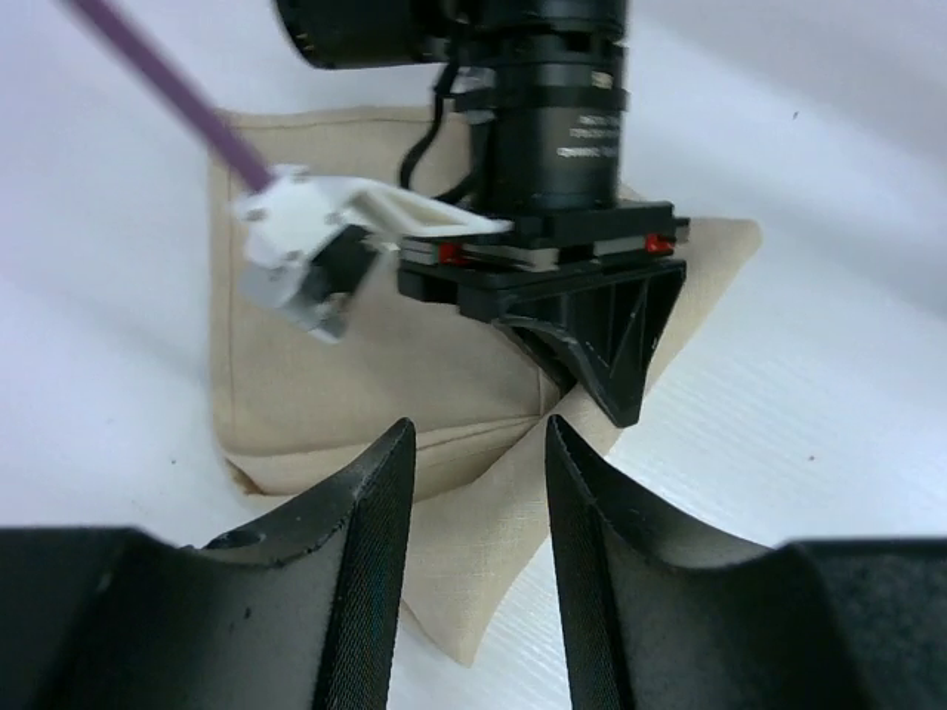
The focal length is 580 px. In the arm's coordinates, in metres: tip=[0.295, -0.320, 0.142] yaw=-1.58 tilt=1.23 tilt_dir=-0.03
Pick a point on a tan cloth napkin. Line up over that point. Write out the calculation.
Tan cloth napkin: at (301, 403)
Going straight down, the gripper lands at: (459, 490)
Offset right in the image: about -0.076 m
Offset up in the image: about 0.041 m
Image right, in the arm's axes = (cos(yaw), sin(yaw)) = (cos(-1.58), sin(-1.58)) = (-0.009, -1.000)
Image up, in the arm's axes = (-sin(yaw), cos(yaw)) = (1.000, -0.009)
Move = offset right * image right + offset up * image up = -0.076 * (-0.009, -1.000) + 0.041 * (1.000, -0.009) = (0.042, 0.076) m
Goal = tip + move = (0.295, -0.320) + (0.042, 0.076) = (0.337, -0.244) m
Length of the move = sqrt(0.042^2 + 0.076^2) = 0.087 m
Lined up already (within 0.02 m)? 0.087 >= 0.02, so no
